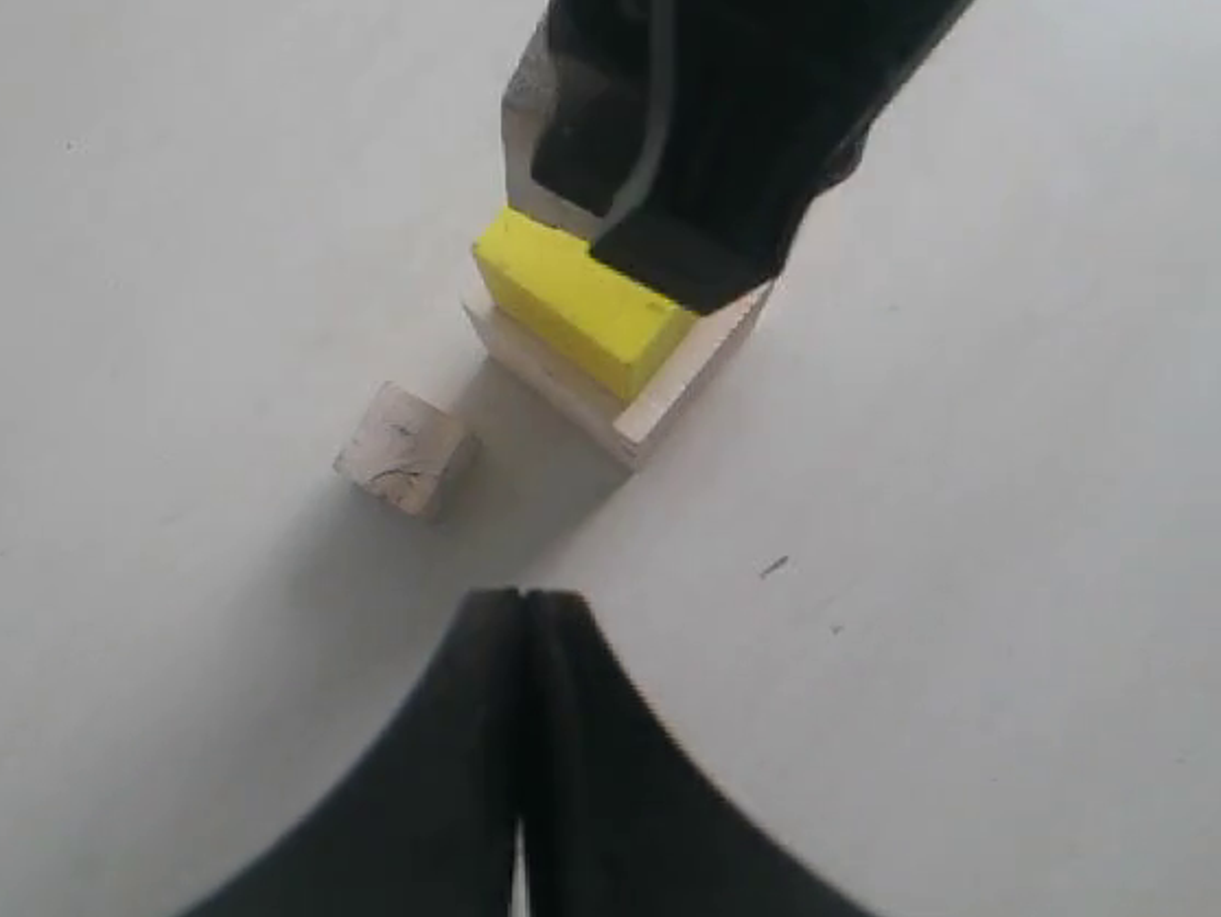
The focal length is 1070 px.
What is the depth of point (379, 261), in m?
0.46
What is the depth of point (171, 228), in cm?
47.5
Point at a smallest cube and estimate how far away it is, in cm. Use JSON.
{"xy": [410, 449], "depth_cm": 40.6}
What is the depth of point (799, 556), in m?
0.42
